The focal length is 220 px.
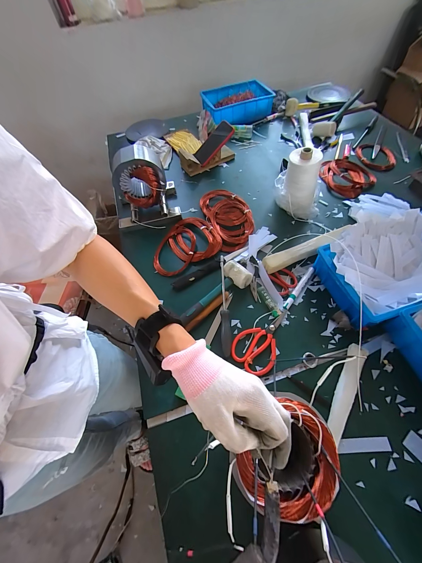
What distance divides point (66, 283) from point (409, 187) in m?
1.258

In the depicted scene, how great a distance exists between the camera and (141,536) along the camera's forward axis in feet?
2.901

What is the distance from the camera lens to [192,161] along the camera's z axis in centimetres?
78.6

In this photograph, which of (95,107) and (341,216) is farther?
(95,107)

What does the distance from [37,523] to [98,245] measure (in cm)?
132.2

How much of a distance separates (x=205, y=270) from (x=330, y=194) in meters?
0.499

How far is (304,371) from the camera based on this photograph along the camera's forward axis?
461mm

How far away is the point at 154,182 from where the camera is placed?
0.610 meters

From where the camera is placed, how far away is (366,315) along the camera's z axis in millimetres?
441

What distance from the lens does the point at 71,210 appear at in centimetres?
24.0

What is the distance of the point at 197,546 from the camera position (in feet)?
1.099

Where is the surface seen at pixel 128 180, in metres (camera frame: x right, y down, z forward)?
(-0.230, -0.282, 0.624)

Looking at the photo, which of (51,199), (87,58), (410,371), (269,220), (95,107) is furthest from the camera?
(95,107)

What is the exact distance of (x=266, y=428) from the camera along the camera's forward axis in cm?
20.5

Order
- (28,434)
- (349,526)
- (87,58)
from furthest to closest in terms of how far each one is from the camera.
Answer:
(87,58) → (349,526) → (28,434)

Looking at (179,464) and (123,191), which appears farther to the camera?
(123,191)

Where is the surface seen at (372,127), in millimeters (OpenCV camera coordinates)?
(663, -634, 919)

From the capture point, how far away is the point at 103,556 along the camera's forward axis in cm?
82.9

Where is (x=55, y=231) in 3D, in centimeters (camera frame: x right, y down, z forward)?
(-15.4, -5.0, 22.2)

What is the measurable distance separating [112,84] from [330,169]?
1.153 meters

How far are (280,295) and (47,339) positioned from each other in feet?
1.558

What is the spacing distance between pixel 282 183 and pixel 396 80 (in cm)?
152.0

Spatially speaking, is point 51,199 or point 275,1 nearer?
point 51,199
